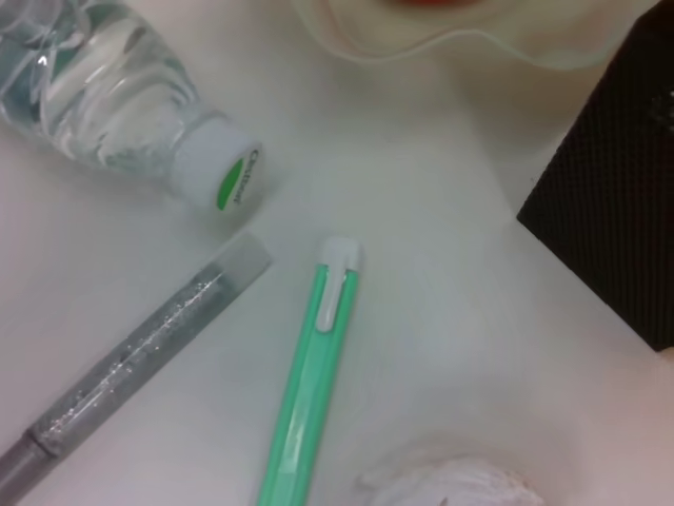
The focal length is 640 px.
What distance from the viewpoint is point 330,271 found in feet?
0.742

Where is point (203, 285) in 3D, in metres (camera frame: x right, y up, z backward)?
(-0.050, -0.011, -0.227)

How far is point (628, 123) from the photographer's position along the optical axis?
0.546ft

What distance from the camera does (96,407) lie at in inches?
8.41

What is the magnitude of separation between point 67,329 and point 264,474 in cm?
8.8

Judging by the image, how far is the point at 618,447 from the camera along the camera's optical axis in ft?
0.712

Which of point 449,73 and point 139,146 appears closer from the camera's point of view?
point 139,146

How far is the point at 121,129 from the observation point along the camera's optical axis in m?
0.217

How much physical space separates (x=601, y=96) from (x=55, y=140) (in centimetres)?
17.7

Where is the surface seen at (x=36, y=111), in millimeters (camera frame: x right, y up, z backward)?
(-105, 49, -221)

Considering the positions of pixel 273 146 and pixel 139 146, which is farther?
pixel 273 146

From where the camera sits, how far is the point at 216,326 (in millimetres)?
231

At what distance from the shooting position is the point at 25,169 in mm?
253

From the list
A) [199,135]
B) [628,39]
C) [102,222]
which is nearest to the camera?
[628,39]

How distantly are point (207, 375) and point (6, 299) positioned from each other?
8.0 centimetres

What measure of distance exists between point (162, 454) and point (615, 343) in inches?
6.39

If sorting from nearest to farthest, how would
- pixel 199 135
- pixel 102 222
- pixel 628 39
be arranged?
pixel 628 39 → pixel 199 135 → pixel 102 222

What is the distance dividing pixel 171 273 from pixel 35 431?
6.8 cm

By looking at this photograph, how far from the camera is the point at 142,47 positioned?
221 mm

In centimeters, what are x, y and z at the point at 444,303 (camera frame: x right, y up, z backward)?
(3.7, -1.8, -23.5)

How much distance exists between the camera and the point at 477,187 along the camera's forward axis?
0.825 feet

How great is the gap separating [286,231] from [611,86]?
12.5 cm
